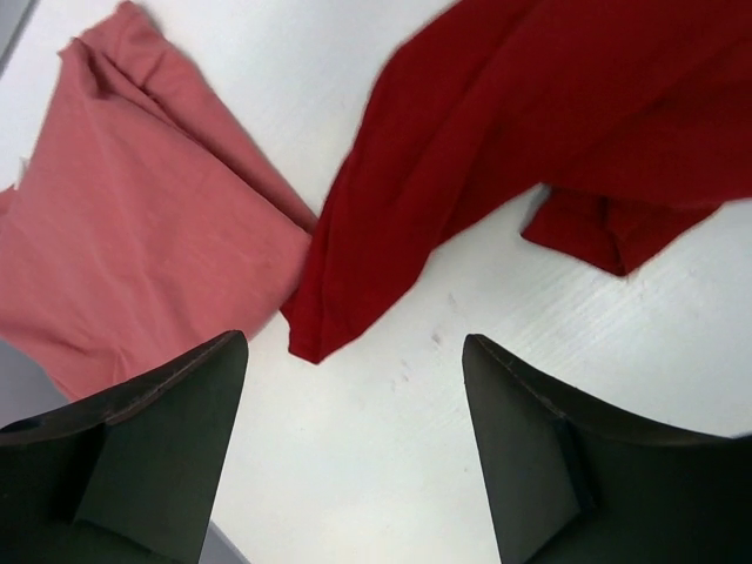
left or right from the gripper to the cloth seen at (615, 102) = right
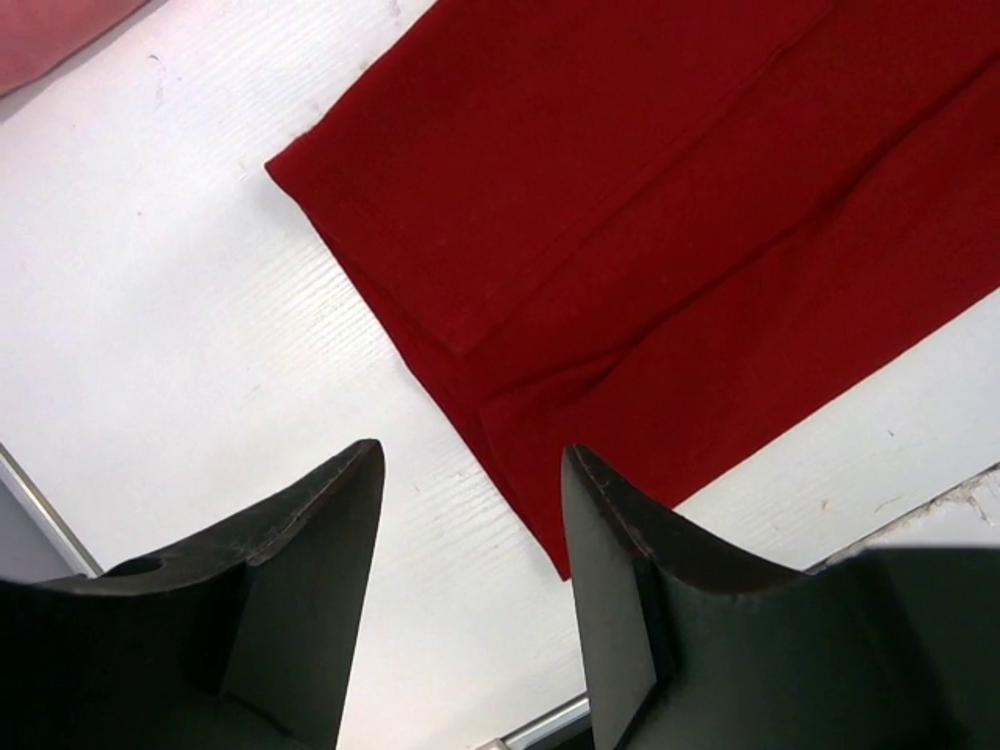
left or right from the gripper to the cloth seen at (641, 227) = right
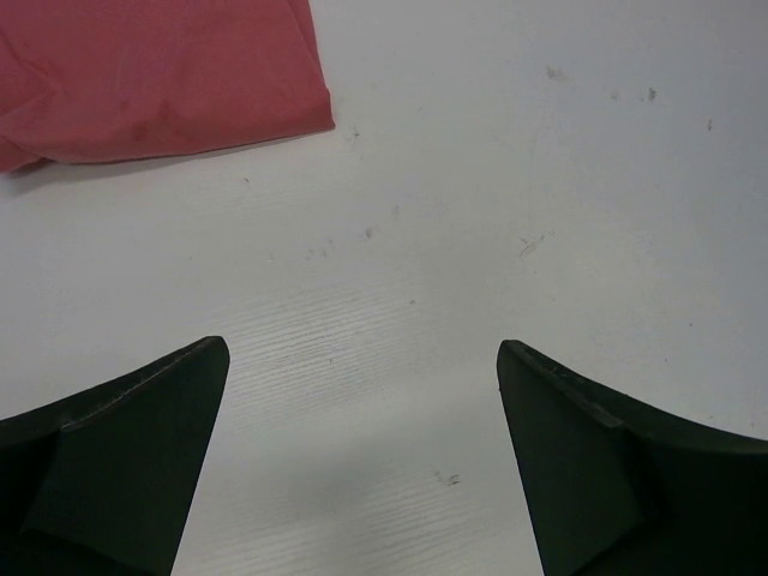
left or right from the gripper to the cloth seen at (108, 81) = left
